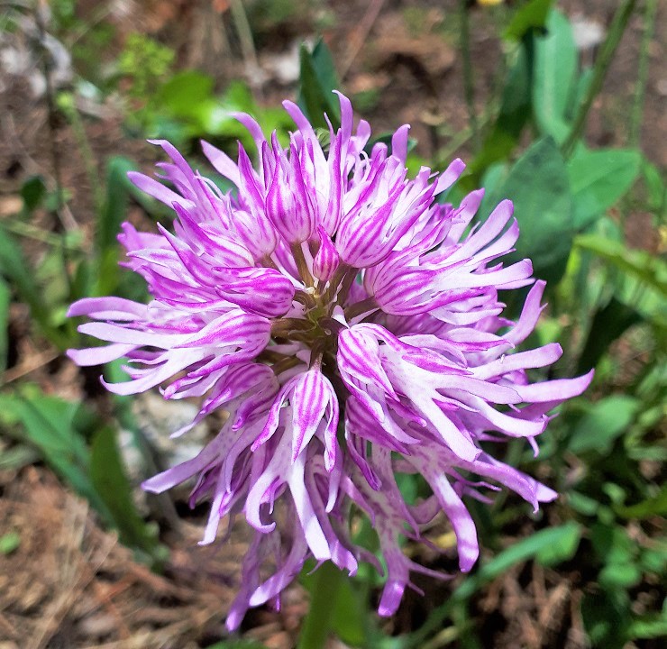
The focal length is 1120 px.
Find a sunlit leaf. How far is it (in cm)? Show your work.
Location: (554, 77)
Endpoints: (552, 136), (557, 11)
Span in the image = sqrt((557 - 552)**2 + (136 - 11)**2) = 125 px
True span ~ 2.8 cm
Depth = focal length * true span / span in the image = 1120 * 2.8 / 125 = 25.1 cm
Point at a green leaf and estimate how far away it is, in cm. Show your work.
Location: (542, 208)
Endpoints: (536, 141), (549, 280)
Span in the image = sqrt((549 - 536)**2 + (280 - 141)**2) = 140 px
True span ~ 2.2 cm
Depth = focal length * true span / span in the image = 1120 * 2.2 / 140 = 17.6 cm
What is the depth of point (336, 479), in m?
0.147
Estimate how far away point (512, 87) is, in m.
0.226
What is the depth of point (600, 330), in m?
0.220
